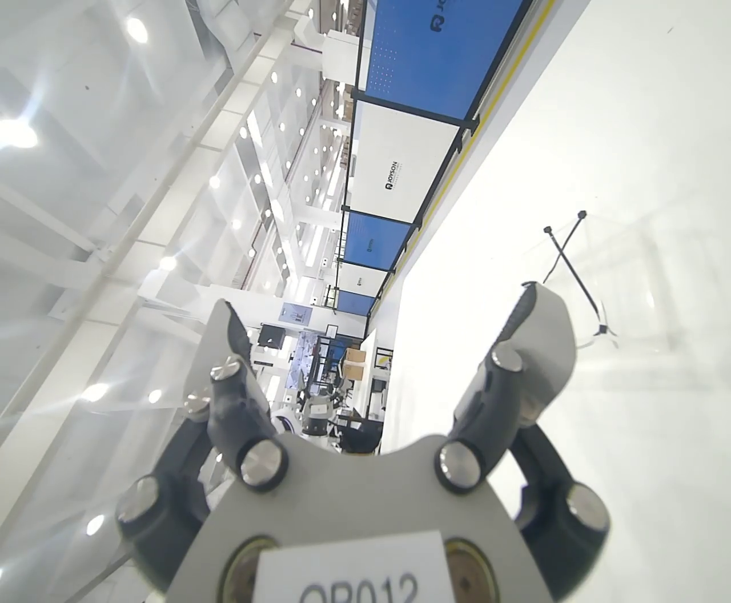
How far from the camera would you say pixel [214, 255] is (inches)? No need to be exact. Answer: The depth is 175 inches.
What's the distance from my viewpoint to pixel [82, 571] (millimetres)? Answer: It's roughly 3134 millimetres from the lens.
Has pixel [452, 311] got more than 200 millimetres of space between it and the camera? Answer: yes
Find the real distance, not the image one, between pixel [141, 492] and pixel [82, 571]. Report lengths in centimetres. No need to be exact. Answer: Straight line: 595 centimetres.
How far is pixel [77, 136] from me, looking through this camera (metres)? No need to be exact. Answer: Somewhere near 2.26 metres.
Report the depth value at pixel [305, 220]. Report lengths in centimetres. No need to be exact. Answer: 527 centimetres.
